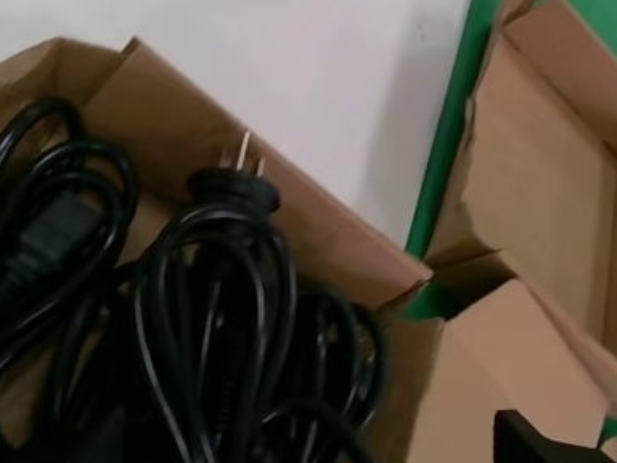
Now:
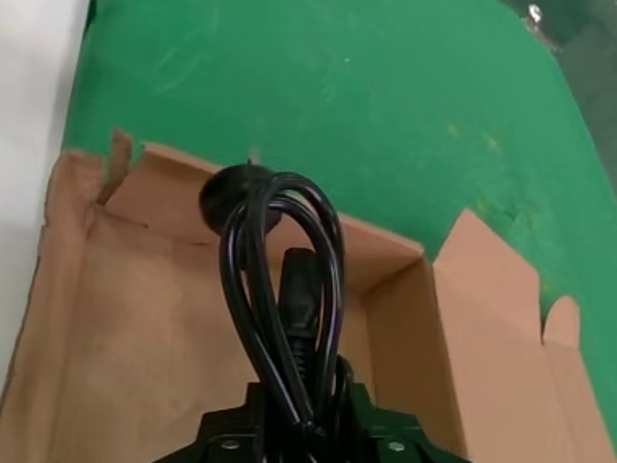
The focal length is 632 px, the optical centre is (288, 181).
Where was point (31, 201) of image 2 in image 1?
[460, 12]
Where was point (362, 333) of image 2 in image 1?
[612, 186]
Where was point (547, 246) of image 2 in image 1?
out of view
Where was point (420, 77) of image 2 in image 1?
out of view
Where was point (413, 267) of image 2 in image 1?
out of view
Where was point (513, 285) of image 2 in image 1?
out of view
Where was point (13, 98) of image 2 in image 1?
out of view
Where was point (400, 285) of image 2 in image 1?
out of view
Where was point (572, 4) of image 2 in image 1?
out of view
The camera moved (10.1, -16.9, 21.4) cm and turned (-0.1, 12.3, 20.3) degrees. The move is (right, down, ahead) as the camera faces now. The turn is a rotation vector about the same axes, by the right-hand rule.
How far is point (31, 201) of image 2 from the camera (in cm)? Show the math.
In image 1: (460, 12)
Lens distortion: small
Corrected for the turn = (460, 12) rotated by (0.1, -12.3, -20.3) degrees = (256, -10)
Shift in x = 256 - 31 = 225 px
Pixels from centre = 256 - 288 = -32 px
Depth = (focal length × move right - pixels from centre × move ahead) / shift = (632 × 10.1 - (-32) × 21.4) / 225 = (6383.2 - (-684.8)) / 225 = 7068 / 225 = 31.4 cm
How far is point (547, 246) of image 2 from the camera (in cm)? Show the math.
In image 1: out of view, so can't triangulate
Depth ≈ 56.9 cm
